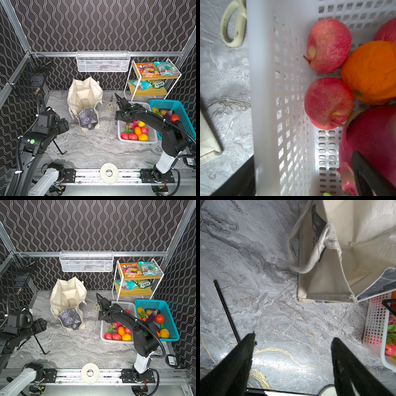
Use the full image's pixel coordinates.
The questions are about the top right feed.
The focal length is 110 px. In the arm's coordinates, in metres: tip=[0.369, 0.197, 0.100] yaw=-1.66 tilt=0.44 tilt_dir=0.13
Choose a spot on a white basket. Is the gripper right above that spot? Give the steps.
White basket: pixel (264, 84)
Going straight down, the gripper lands at: (311, 128)
Offset right in the image ≈ -0.030 m
Offset up in the image ≈ 0.058 m
Image right, in the arm's axes = (cos(yaw), sin(yaw)) = (cos(-1.66), sin(-1.66)) = (-0.089, -0.996)
Image up, in the arm's axes = (-sin(yaw), cos(yaw)) = (0.996, -0.089)
Move = offset right · image right + offset up · image up = -0.030 · (-0.089, -0.996) + 0.058 · (0.996, -0.089) = (0.060, 0.025) m
New position = tip + move = (0.369, 0.197) + (0.060, 0.025) = (0.429, 0.222) m
Length of the move = √(0.060² + 0.025²) = 0.065 m
Lined up (within 0.02 m)? 0.065 ≥ 0.02, so no
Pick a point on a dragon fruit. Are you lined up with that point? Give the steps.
Dragon fruit: pixel (393, 144)
Going straight down, the gripper lands at: (311, 128)
Offset right in the image ≈ 0.070 m
Offset up in the image ≈ 0.013 m (measured parallel to the ground, though from here the point appears below the landing spot)
Image right, in the arm's axes = (cos(yaw), sin(yaw)) = (cos(-1.66), sin(-1.66)) = (-0.089, -0.996)
Image up, in the arm's axes = (-sin(yaw), cos(yaw)) = (0.996, -0.089)
Move = offset right · image right + offset up · image up = 0.070 · (-0.089, -0.996) + 0.013 · (0.996, -0.089) = (0.007, -0.071) m
New position = tip + move = (0.369, 0.197) + (0.007, -0.071) = (0.376, 0.126) m
Length of the move = √(0.007² + (-0.071)²) = 0.071 m
Lined up (within 0.02 m)? 0.071 ≥ 0.02, so no
